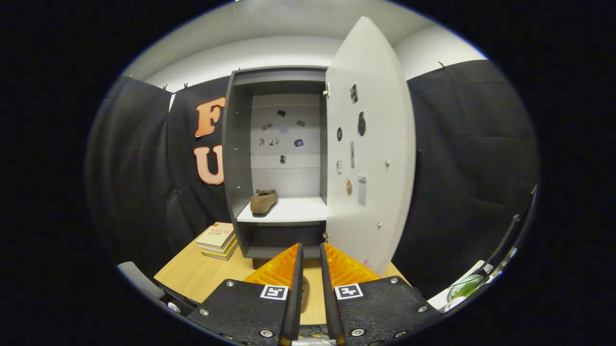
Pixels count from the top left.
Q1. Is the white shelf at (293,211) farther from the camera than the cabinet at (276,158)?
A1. no

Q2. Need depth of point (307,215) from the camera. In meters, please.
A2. 0.538 m

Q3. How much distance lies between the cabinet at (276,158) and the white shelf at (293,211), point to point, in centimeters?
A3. 32.6 cm

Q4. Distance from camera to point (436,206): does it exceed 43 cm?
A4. yes

